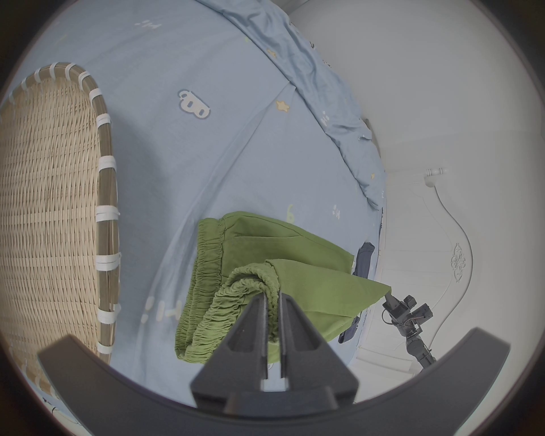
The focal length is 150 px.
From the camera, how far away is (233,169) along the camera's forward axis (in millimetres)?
193

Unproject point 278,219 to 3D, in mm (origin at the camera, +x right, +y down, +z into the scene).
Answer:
(11, 2, 246)

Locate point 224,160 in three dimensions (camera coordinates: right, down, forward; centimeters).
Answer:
(-6.3, -7.8, 18.4)

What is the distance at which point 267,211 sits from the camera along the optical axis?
23.2 cm

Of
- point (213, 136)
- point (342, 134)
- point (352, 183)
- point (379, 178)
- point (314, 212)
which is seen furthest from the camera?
point (379, 178)

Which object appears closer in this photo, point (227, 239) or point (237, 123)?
point (227, 239)

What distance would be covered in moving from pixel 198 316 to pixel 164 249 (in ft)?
0.260

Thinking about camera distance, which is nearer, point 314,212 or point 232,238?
point 232,238

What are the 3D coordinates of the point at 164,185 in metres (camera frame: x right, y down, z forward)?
(-0.115, -0.036, 0.134)

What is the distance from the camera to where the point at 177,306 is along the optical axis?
133 mm

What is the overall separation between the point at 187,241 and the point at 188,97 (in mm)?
188

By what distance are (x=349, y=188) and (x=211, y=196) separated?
1.607 feet

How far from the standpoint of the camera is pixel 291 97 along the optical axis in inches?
11.65

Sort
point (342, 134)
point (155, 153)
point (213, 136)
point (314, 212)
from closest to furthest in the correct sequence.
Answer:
point (155, 153)
point (213, 136)
point (314, 212)
point (342, 134)

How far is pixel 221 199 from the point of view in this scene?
180 millimetres

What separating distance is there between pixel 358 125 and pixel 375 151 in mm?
284

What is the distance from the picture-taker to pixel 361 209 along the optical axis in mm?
585

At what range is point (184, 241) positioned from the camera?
147 mm

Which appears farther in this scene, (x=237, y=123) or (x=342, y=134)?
(x=342, y=134)

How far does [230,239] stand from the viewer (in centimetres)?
16.5

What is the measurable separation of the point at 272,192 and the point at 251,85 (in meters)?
0.209

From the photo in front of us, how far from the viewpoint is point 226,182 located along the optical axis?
7.28 inches
